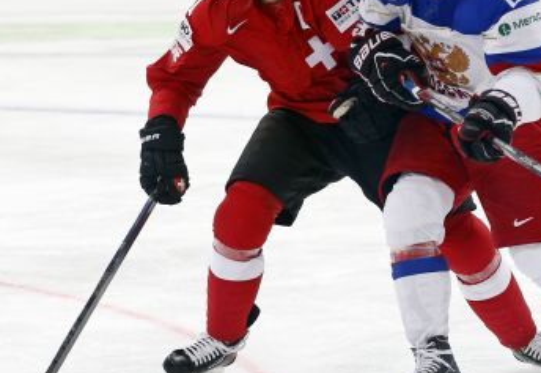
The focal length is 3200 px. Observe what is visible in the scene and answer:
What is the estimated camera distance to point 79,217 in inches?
374

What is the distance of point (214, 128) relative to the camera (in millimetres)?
12692

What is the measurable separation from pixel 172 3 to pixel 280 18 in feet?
56.4

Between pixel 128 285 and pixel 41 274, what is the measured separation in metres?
0.35

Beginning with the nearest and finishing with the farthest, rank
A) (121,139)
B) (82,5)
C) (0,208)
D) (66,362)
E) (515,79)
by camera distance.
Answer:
(515,79), (66,362), (0,208), (121,139), (82,5)

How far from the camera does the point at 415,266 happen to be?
5.79m

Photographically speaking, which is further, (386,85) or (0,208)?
(0,208)

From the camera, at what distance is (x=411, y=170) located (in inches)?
228

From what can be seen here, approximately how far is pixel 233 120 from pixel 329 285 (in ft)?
17.3

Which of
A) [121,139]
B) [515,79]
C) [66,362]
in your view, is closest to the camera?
[515,79]

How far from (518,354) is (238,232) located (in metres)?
0.67

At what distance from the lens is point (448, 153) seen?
5.88m

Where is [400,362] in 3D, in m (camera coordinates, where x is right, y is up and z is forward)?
(0.27, -0.36, 6.60)

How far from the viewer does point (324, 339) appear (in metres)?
6.96

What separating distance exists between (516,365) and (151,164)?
95cm

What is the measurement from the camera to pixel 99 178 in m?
10.7

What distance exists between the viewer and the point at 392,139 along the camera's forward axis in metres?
6.10

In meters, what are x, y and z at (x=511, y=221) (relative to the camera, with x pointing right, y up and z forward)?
(0.43, -0.06, 5.74)

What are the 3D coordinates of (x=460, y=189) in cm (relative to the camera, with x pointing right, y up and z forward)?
(35, -1, 592)

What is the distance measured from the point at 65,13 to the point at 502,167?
16.2 metres

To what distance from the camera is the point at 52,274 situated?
26.6 feet

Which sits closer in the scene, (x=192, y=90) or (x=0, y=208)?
(x=192, y=90)

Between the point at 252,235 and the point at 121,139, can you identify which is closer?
the point at 252,235
